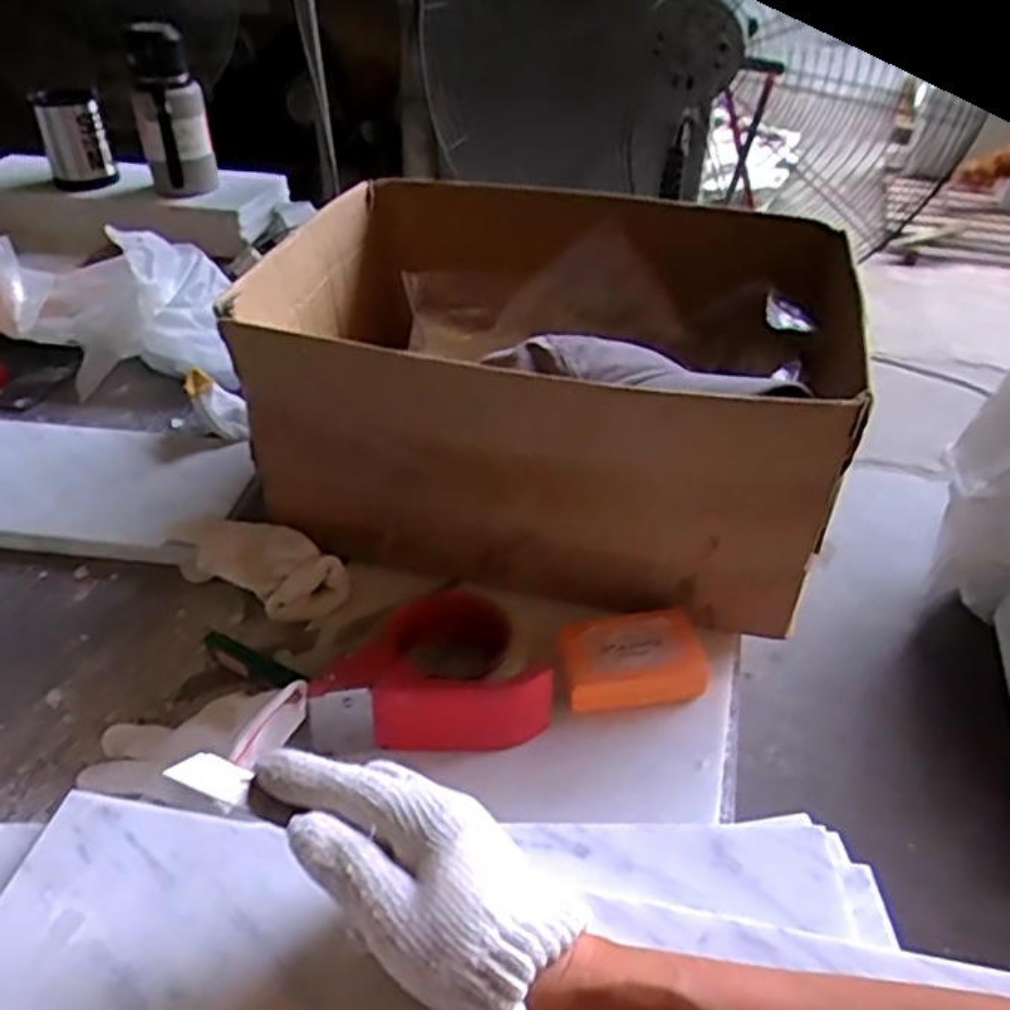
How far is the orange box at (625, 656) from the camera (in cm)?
57.8
